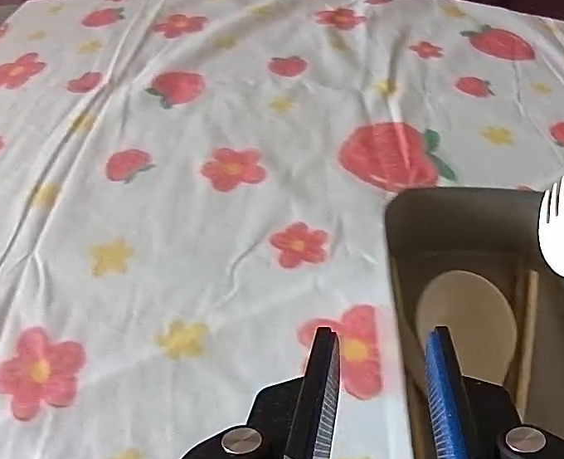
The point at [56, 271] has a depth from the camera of 11.7 inches.
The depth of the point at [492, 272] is 11.3 inches.
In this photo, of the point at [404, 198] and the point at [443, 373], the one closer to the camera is the point at [443, 373].
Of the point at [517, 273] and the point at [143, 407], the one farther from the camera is the point at [517, 273].
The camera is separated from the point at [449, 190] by 10.4 inches.
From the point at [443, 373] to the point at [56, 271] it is 10.4 inches.
